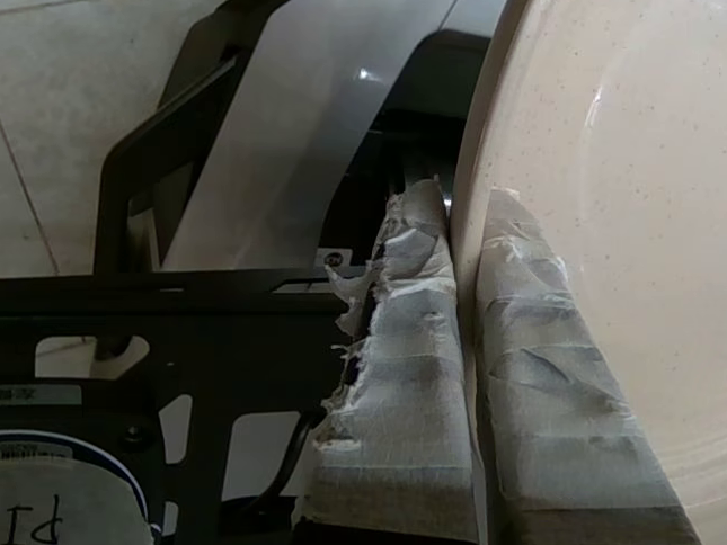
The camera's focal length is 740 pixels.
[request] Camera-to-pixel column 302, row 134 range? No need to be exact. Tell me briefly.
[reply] Maybe 45cm.
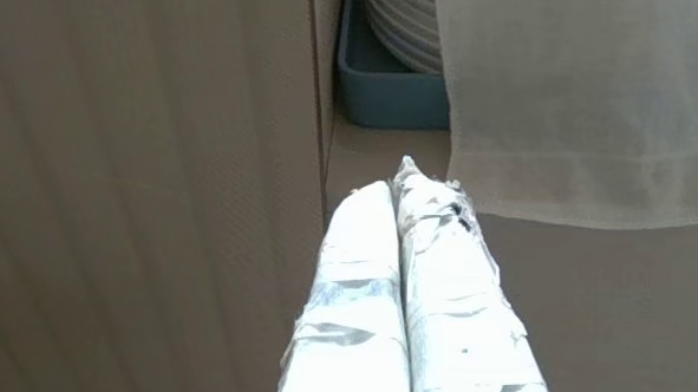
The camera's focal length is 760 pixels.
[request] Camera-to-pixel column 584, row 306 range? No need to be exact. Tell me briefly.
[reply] Maybe 51cm.
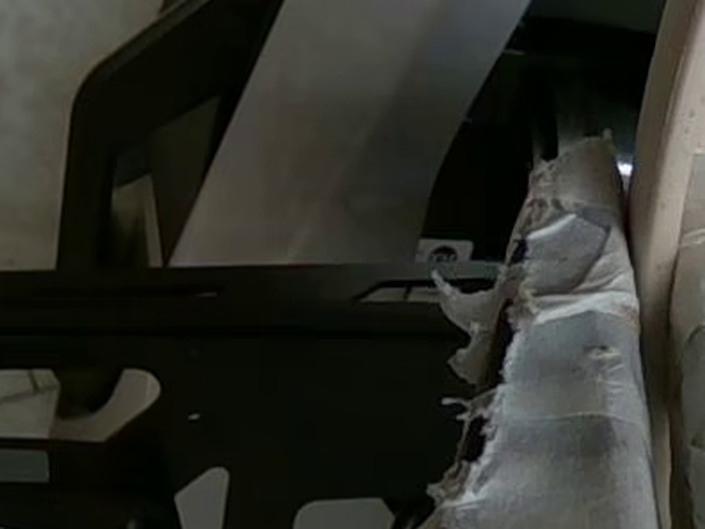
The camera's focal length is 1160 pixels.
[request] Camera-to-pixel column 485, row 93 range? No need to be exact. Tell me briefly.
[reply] Maybe 48cm.
